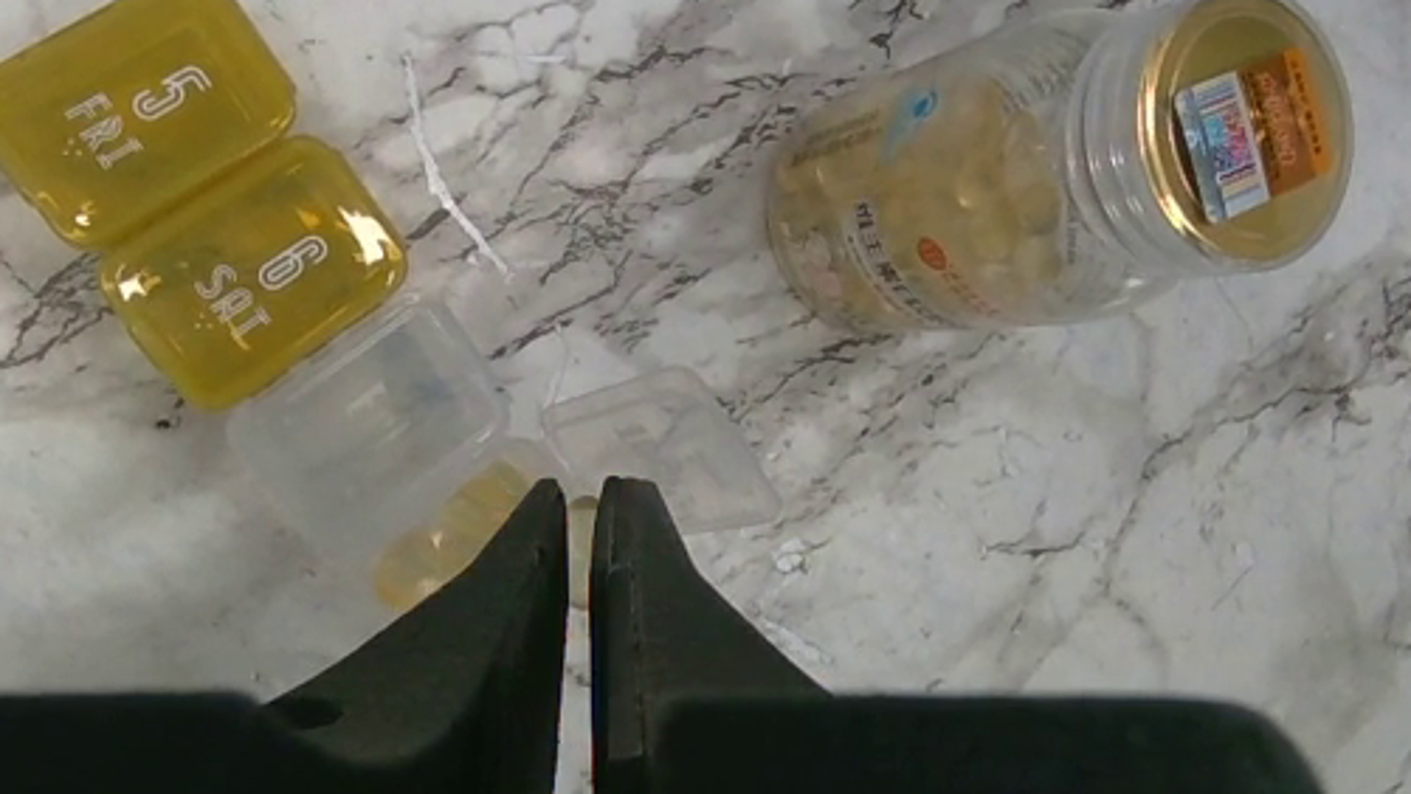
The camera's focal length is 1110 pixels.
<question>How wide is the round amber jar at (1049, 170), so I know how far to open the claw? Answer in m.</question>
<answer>0.047 meters</answer>
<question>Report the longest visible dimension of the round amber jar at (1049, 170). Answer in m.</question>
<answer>0.100 meters</answer>
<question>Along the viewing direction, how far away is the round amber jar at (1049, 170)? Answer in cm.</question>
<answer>15.7 centimeters</answer>
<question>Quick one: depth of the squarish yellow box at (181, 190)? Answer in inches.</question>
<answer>6.4 inches</answer>
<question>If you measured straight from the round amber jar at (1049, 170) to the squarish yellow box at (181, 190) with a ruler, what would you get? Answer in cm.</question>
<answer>12.6 centimeters</answer>
